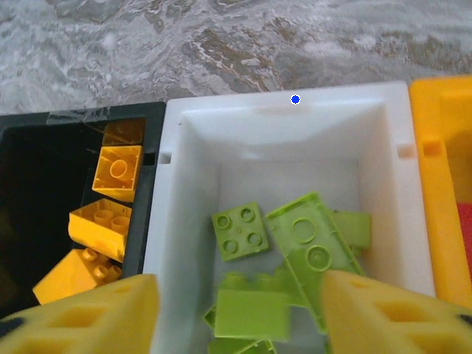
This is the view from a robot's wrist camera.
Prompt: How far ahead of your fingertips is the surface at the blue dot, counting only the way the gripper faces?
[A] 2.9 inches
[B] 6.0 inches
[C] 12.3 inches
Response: A

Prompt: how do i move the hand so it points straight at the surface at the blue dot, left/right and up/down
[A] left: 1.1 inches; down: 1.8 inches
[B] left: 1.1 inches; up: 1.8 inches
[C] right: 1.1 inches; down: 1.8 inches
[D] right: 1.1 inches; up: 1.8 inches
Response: D

